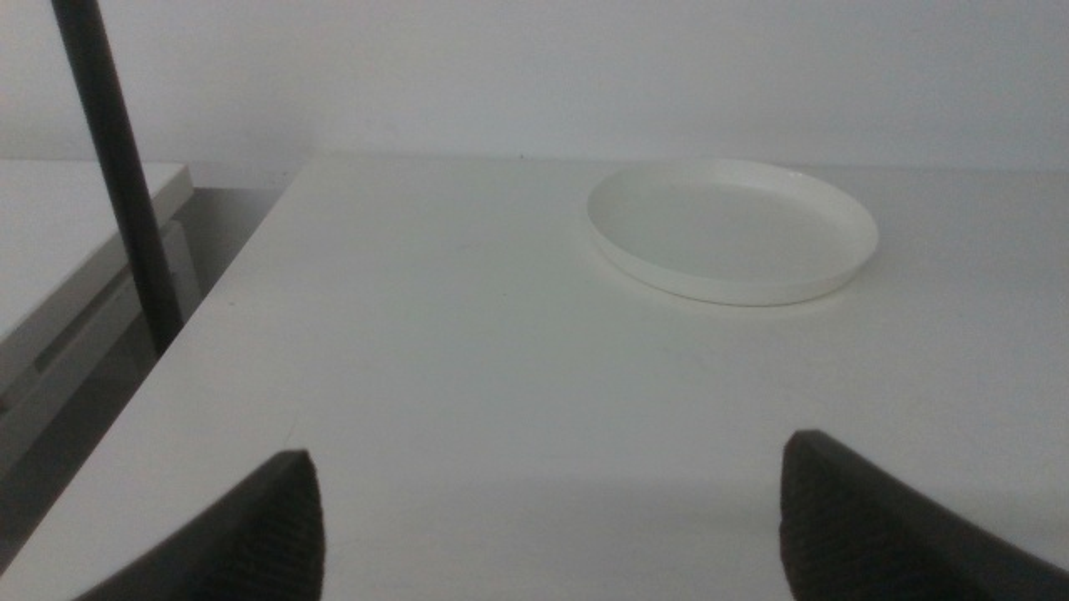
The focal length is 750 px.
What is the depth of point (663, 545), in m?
0.291
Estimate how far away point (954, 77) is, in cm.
57.1
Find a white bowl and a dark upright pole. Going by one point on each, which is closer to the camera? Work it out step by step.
White bowl: pixel (732, 226), depth ≈ 52.0 cm
Dark upright pole: pixel (116, 167), depth ≈ 38.4 cm
Depths: 38.4 < 52.0
Closer to the camera: dark upright pole
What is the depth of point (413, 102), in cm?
60.7
